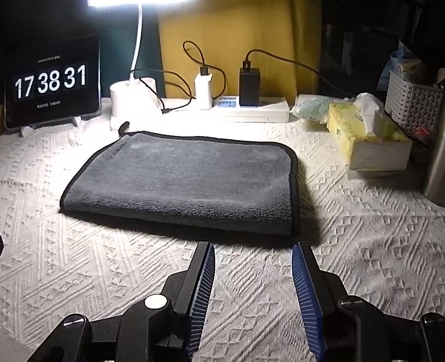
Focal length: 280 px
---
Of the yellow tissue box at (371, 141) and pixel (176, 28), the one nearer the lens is the yellow tissue box at (371, 141).
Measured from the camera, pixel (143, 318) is 7 centimeters away.
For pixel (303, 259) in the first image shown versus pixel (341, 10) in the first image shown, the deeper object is pixel (341, 10) in the first image shown.
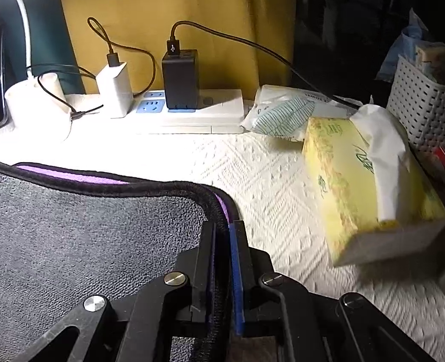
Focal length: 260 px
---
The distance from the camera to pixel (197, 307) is 7 centimeters.
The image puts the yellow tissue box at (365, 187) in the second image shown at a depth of 16 centimeters.
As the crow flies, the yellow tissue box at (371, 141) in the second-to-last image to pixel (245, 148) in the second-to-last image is 19 centimeters.
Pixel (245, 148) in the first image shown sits 43 centimeters from the camera.
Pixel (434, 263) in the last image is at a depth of 18 centimeters.
